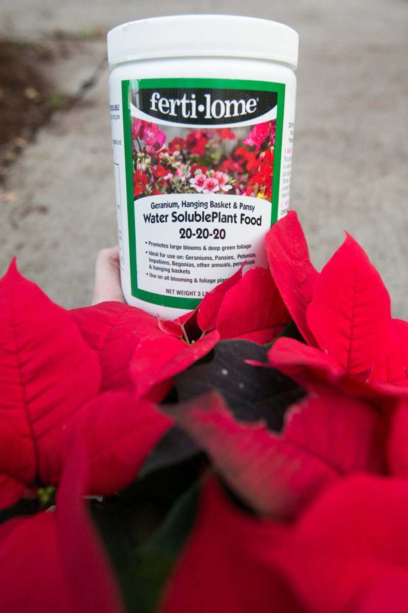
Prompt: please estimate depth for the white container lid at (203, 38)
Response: The photo places the white container lid at (203, 38) at a depth of 42.1 centimetres.

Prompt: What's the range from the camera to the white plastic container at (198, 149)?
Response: The white plastic container at (198, 149) sits 44.1 centimetres from the camera.

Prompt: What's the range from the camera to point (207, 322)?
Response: The camera's distance to point (207, 322) comes out to 42.4 centimetres.

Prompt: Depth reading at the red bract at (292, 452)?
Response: The camera is separated from the red bract at (292, 452) by 28.7 centimetres.

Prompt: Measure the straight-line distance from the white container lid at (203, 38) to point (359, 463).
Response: A string stretched from the white container lid at (203, 38) to point (359, 463) would measure 27.2 centimetres.

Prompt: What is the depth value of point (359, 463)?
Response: The distance between the lens and point (359, 463) is 29.6 centimetres.

